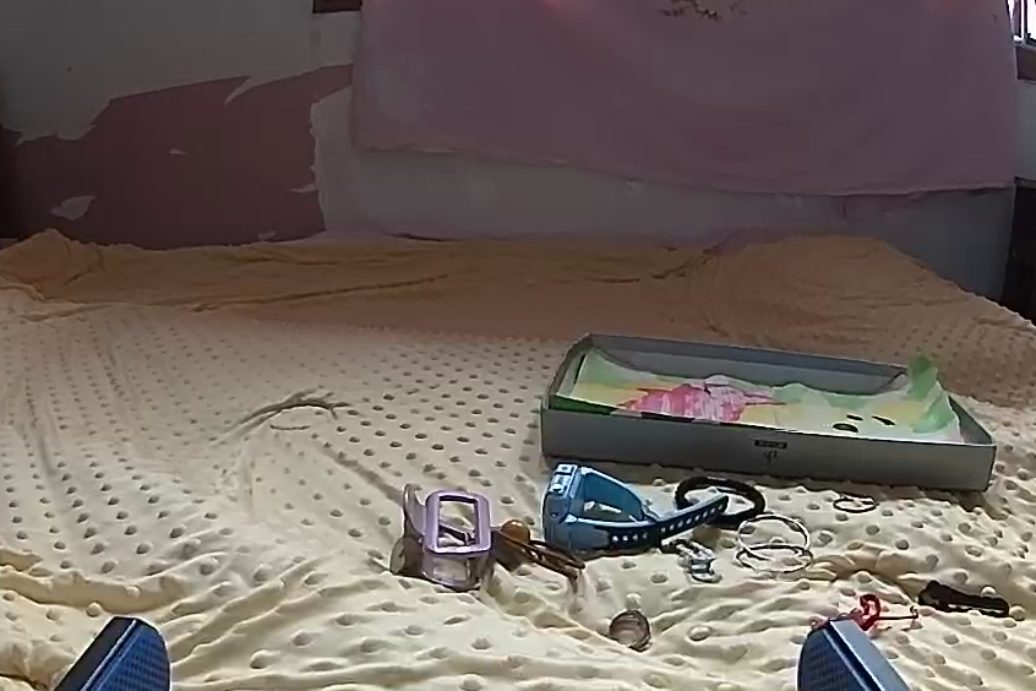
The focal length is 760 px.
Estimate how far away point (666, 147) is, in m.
1.33
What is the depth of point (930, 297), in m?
0.95
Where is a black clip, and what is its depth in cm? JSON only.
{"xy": [965, 600], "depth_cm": 35.0}
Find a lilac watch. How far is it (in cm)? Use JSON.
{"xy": [448, 533], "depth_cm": 41.3}
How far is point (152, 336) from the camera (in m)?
0.77
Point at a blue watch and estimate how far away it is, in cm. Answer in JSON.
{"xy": [601, 511], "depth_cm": 46.6}
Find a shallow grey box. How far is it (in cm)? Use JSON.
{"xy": [767, 444], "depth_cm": 49.7}
